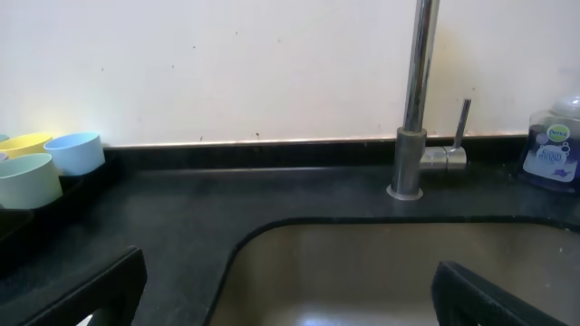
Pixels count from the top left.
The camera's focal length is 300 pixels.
finger-to-black tray at (31, 226) gap (inches):
16
remaining stroke from the fingertips to the pale green cup at (31, 189) (inches):
10
the pale green cup at (31, 189) lateral position vs fingertips (inches):
left by 13
